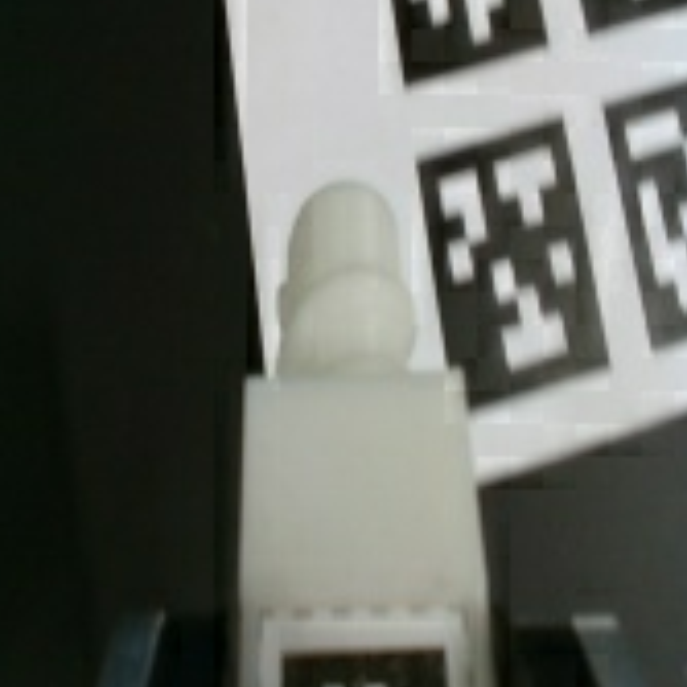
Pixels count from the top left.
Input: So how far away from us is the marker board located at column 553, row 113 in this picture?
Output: 20.8cm
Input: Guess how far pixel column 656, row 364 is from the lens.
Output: 19.8cm
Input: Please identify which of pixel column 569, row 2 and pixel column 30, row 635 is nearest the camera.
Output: pixel column 30, row 635
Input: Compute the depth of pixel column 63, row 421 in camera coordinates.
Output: 17.8cm
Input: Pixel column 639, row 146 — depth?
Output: 20.9cm
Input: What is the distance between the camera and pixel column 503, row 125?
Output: 20.6cm
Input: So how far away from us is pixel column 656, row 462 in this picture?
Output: 19.3cm
